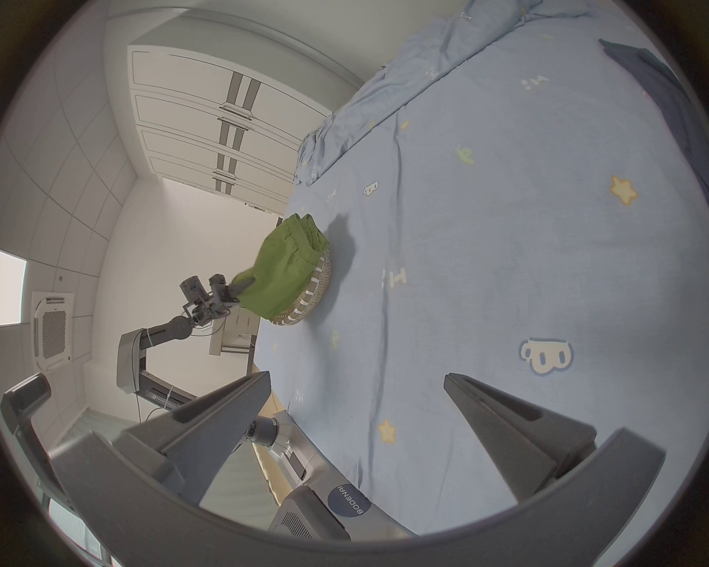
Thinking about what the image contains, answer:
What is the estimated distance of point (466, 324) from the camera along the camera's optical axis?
0.203 metres

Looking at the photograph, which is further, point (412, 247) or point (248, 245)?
point (248, 245)

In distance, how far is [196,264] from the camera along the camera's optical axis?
2182 mm

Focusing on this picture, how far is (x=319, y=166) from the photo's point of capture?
74.4cm

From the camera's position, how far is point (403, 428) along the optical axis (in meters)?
0.225

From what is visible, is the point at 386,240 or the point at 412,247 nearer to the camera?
the point at 412,247

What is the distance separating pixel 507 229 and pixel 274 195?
219.7 cm

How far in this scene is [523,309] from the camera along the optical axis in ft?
0.512

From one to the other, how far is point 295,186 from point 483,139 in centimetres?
123.9

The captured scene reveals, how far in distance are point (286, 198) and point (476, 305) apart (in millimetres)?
2189

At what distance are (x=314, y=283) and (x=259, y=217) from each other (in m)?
2.718

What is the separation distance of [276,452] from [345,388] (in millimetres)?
342

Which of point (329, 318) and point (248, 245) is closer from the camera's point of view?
point (329, 318)

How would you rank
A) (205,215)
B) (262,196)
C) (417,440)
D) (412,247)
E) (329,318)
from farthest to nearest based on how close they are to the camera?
1. (205,215)
2. (262,196)
3. (329,318)
4. (412,247)
5. (417,440)

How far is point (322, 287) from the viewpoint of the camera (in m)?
0.444

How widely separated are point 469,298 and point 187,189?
3.307 m

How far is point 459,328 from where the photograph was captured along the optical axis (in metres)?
0.209

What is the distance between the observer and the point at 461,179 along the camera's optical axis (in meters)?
0.243

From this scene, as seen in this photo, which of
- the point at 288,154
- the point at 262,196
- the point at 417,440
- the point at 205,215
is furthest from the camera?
the point at 205,215

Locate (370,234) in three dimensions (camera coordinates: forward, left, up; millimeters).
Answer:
(390, -36, 104)

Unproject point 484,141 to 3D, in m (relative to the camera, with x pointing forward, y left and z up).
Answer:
(0.215, -0.201, 0.219)

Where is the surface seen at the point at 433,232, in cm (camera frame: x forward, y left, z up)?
(26.9, -11.9, 7.7)

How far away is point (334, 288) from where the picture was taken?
1.484ft
